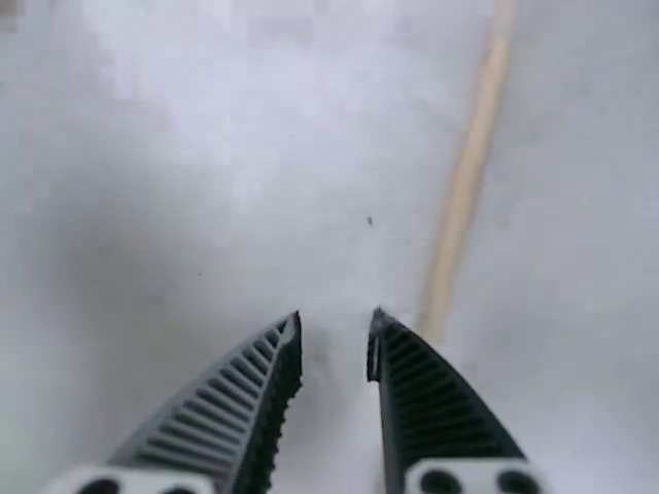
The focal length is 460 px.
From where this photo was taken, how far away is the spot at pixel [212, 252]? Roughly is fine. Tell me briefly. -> The depth is 13 cm.
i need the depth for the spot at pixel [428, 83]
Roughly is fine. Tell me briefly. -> Looks like 11 cm.
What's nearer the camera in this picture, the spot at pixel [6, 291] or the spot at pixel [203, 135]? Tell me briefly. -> The spot at pixel [203, 135], by the look of it.
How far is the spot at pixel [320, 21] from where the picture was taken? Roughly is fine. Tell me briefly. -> The camera is 10 cm from the spot at pixel [320, 21].
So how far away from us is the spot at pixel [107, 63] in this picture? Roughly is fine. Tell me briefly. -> Roughly 11 cm from the viewpoint.
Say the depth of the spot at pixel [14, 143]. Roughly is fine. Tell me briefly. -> Roughly 12 cm from the viewpoint.
